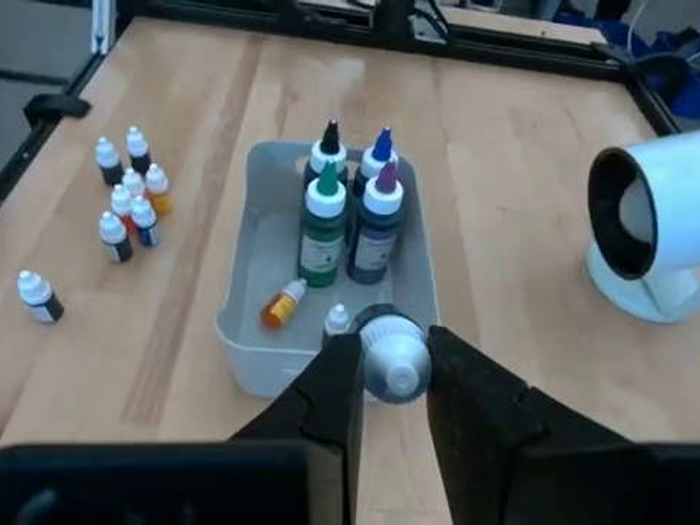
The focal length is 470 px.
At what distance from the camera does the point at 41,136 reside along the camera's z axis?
1.550 feet

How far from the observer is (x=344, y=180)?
376 mm

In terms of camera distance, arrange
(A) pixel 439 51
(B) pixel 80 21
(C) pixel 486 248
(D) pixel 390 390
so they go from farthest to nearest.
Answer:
(B) pixel 80 21
(A) pixel 439 51
(C) pixel 486 248
(D) pixel 390 390

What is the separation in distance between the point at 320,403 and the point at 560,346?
379 millimetres

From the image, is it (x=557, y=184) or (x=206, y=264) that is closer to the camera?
(x=206, y=264)

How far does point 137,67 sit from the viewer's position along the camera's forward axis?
0.571 metres

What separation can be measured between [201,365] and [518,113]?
0.512 m

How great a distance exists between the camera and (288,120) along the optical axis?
545mm

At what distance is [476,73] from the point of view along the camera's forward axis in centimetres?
67.4

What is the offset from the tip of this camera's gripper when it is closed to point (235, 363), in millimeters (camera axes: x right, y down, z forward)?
(-81, 44, 182)

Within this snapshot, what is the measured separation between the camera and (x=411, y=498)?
305mm

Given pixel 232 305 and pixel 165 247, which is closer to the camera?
pixel 232 305

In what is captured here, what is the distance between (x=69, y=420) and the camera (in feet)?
0.998

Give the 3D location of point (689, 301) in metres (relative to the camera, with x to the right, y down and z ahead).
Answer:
(0.290, 0.033, 0.401)

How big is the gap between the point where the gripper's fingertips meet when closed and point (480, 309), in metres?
0.319

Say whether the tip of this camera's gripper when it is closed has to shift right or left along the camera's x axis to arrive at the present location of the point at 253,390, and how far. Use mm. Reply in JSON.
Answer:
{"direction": "left", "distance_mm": 76}

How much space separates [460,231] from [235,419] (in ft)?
0.904

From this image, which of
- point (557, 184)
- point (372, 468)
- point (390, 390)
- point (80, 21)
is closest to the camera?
point (390, 390)

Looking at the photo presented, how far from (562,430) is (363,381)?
0.130 ft

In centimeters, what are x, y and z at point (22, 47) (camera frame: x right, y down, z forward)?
(-142.6, -93.6, 201.9)

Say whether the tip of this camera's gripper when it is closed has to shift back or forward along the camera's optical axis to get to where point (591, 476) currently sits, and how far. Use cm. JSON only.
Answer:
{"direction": "back", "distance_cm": 6.5}

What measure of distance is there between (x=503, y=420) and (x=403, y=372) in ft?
0.100

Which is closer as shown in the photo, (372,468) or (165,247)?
(372,468)

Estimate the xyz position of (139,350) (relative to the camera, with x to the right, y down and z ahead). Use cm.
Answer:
(-15.5, 6.5, 34.2)

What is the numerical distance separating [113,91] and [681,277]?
0.631 metres

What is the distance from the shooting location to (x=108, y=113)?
508 millimetres

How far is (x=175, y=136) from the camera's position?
49.9cm
